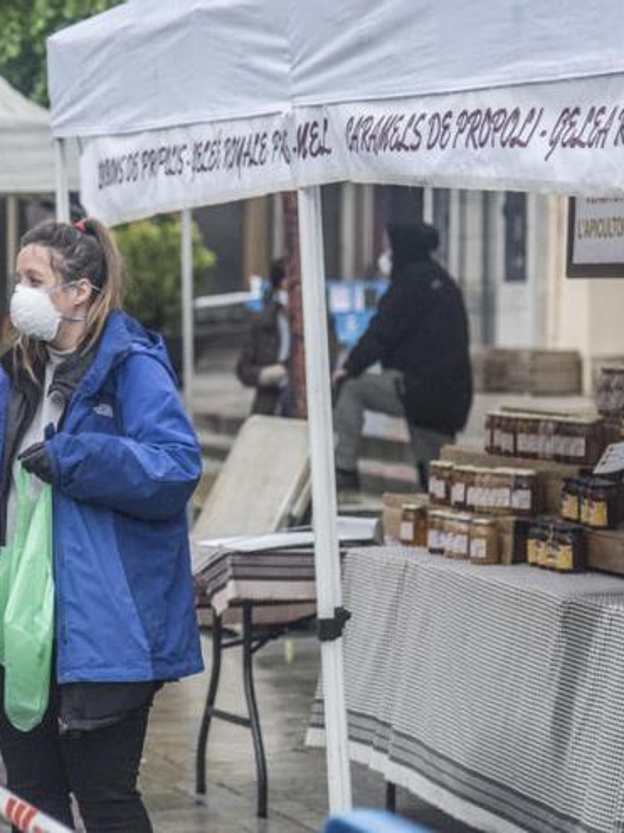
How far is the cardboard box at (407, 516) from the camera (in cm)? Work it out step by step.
Endpoints: (404, 493), (405, 545)
Real size ≈ 17.2 cm
Apparent size = sqrt((405 - 404)^2 + (545 - 493)^2) = 52 px
Focal length ≈ 2340 px
Distance = focal length * real size / apparent size = 2340 * 17.2 / 52 = 774.0 cm
